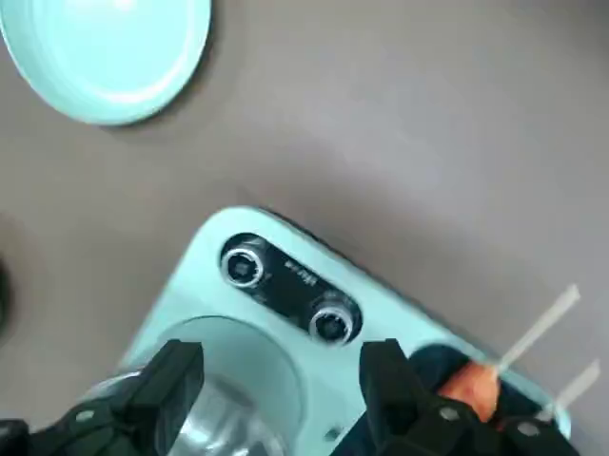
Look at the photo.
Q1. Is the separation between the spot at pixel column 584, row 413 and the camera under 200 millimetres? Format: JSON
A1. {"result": false}

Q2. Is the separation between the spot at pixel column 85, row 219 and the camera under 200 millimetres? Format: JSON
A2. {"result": false}

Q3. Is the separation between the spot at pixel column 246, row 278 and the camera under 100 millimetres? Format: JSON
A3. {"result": false}

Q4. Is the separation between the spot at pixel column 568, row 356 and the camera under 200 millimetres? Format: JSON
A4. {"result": false}

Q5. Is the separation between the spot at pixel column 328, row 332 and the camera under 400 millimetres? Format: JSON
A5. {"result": true}

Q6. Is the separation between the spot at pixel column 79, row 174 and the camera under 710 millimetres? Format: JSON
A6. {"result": true}

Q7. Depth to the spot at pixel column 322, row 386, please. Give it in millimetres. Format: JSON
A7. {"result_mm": 320}

